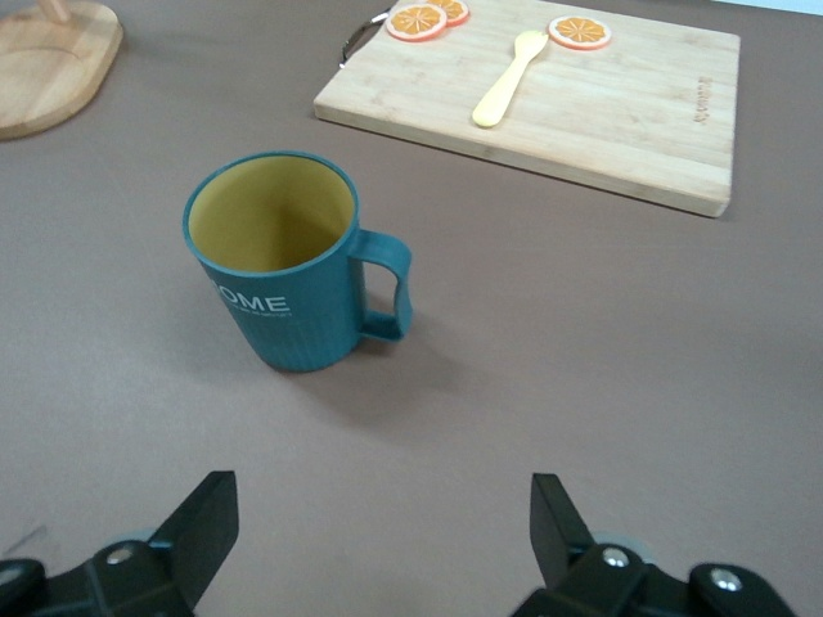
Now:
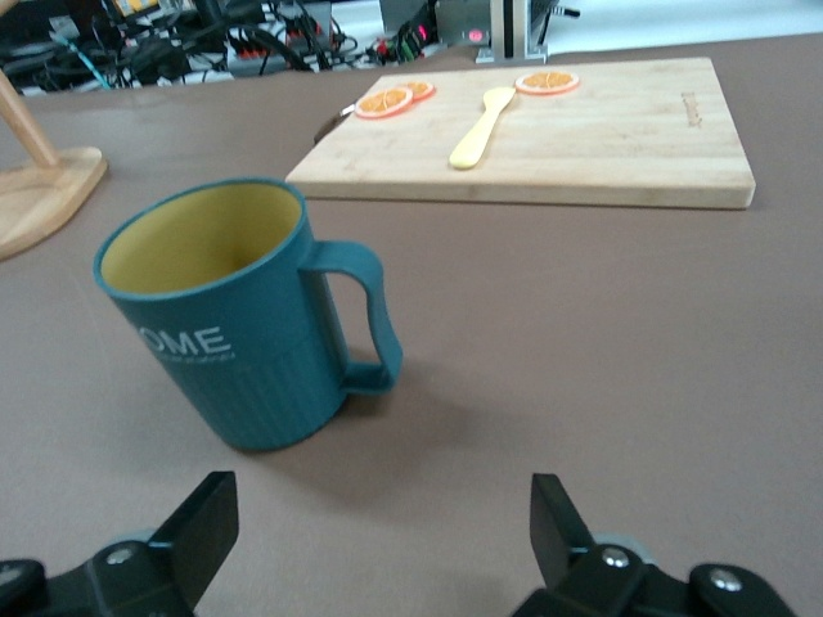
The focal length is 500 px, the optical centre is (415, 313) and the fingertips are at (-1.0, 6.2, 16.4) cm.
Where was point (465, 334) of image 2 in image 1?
[463, 296]
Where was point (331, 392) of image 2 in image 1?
[351, 336]
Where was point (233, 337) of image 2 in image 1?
[293, 304]
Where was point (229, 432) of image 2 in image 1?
[271, 357]
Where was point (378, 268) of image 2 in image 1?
[408, 257]
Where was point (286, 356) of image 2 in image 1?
[326, 315]
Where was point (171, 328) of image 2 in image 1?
[247, 292]
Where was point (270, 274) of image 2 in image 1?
[328, 264]
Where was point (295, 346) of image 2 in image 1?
[334, 308]
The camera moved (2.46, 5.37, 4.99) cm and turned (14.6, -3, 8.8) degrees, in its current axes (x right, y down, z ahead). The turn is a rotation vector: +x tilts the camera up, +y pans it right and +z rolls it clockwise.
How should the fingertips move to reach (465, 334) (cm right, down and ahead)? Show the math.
In image 1: (463, 296)
Lens distortion: small
With the camera's turn undone = (463, 296) rotated by (-14.6, 3, -8.8) degrees = (498, 416)
Parallax in y = 416 - 334 = 82 px
Pixels from centre = 416 - 313 = 103 px
Depth = (focal length * move down - pixels from centre * move ahead) / parallax = (500 * 5.37 - 103 * 4.99) / 82 = (2685 - 513.97) / 82 = 2171.03 / 82 = 26.5 cm
Right of the camera = (x - centre x) * depth / focal length = (465 - 415) * 26.5 / 500 = 2.6 cm
Down from the camera = (y - centre y) * depth / focal length = (334 - 313) * 26.5 / 500 = 1.1 cm
Offset = (right, down, depth) - fingertips = (2.6, 1.1, 26.5) - (-1.0, 6.2, 16.4) = (3.6, -5.1, 10.1) cm
If I closed now, would that point be between the fingertips? no
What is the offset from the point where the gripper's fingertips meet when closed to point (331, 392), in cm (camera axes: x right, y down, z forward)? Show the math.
In image 1: (351, 336)
Lens distortion: small
With the camera's turn undone = (351, 336) rotated by (-14.6, 3, -8.8) degrees = (390, 475)
Parallax in y = 475 - 392 = 83 px
Pixels from centre = 475 - 313 = 162 px
Depth = (focal length * move down - pixels from centre * move ahead) / parallax = (500 * 5.37 - 162 * 4.99) / 83 = (2685 - 808.38) / 83 = 1876.62 / 83 = 22.6 cm
Right of the camera = (x - centre x) * depth / focal length = (331 - 415) * 22.6 / 500 = -3.8 cm
Down from the camera = (y - centre y) * depth / focal length = (392 - 313) * 22.6 / 500 = 3.6 cm
Offset = (right, down, depth) - fingertips = (-3.8, 3.6, 22.6) - (-1.0, 6.2, 16.4) = (-2.8, -2.6, 6.2) cm
If I closed now, would that point be between the fingertips? no
